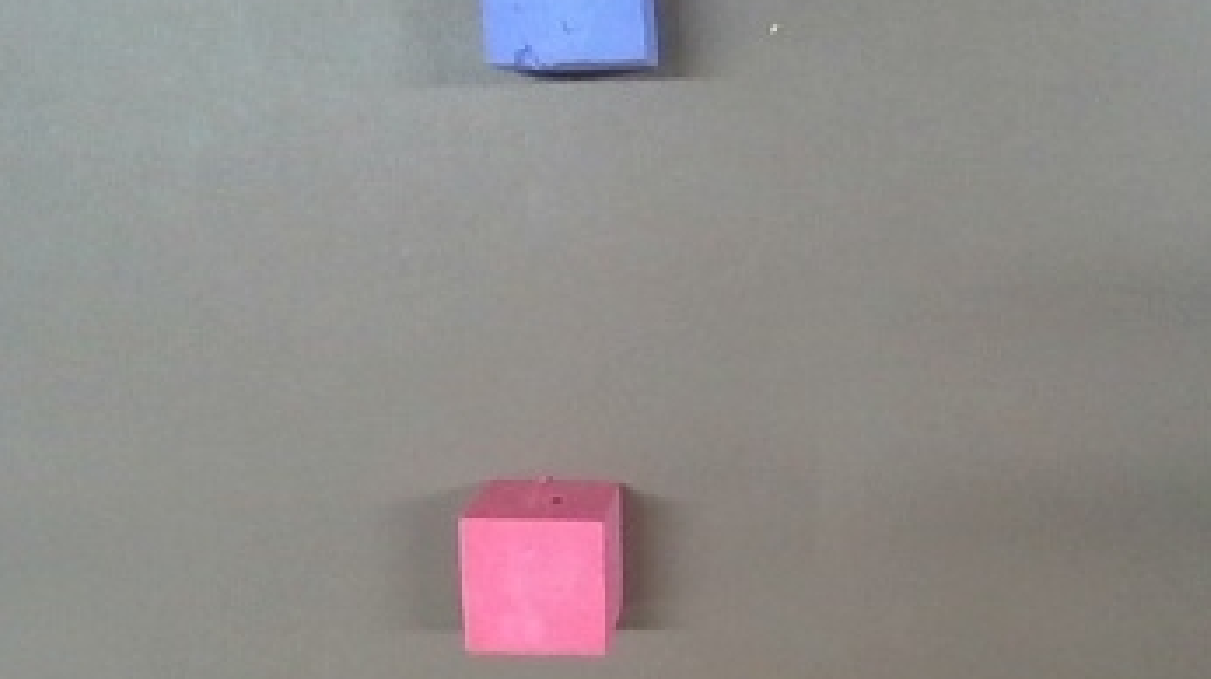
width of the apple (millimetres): not in frame
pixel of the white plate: white plate not found
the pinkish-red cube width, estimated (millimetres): 68
